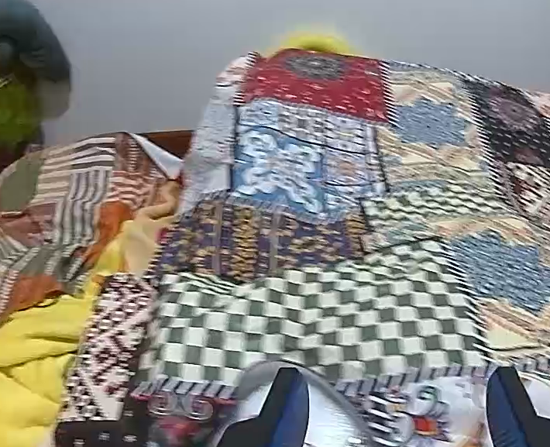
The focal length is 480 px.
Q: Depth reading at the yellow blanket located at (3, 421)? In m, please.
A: The yellow blanket located at (3, 421) is at a depth of 0.350 m.
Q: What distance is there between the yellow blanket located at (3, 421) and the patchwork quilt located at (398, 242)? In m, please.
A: The actual distance between the yellow blanket located at (3, 421) and the patchwork quilt located at (398, 242) is close to 0.425 m.
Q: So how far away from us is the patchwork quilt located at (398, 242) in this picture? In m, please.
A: The patchwork quilt located at (398, 242) lies at roughly 0.473 m from the camera.
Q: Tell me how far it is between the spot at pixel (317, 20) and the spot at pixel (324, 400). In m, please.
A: The spot at pixel (317, 20) and the spot at pixel (324, 400) are 1.344 m apart.
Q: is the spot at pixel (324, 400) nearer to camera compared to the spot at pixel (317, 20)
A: Yes
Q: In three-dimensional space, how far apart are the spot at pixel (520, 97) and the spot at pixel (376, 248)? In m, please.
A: Measured point to point, the spot at pixel (520, 97) and the spot at pixel (376, 248) are 0.533 m apart.
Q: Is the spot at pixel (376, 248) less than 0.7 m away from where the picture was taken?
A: Yes
